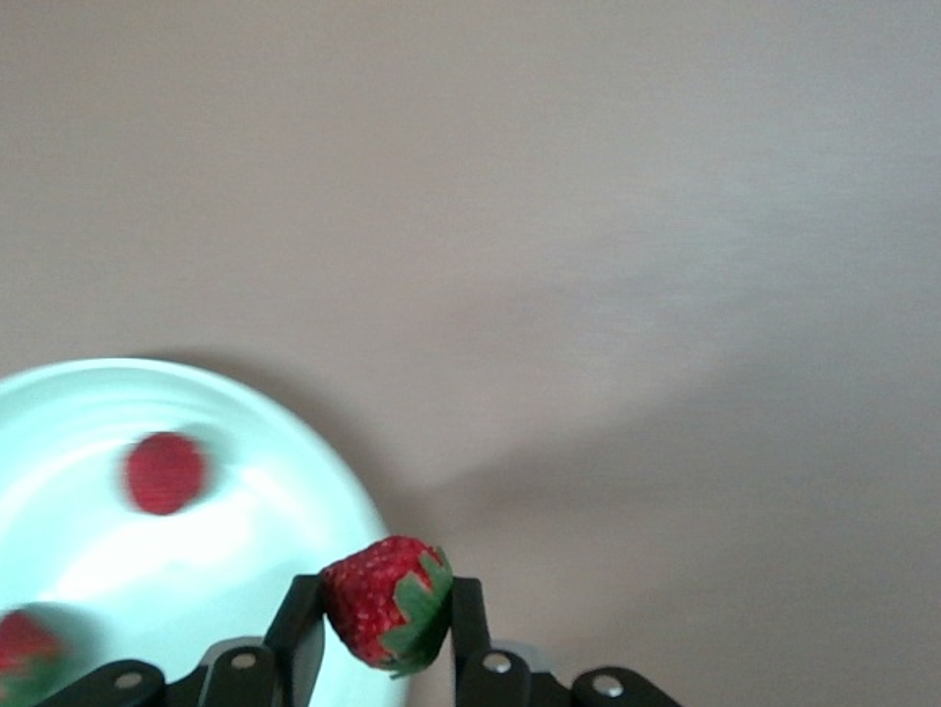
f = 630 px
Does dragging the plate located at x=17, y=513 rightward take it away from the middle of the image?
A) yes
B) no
B
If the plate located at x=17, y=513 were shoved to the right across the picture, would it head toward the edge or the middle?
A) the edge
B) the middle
B
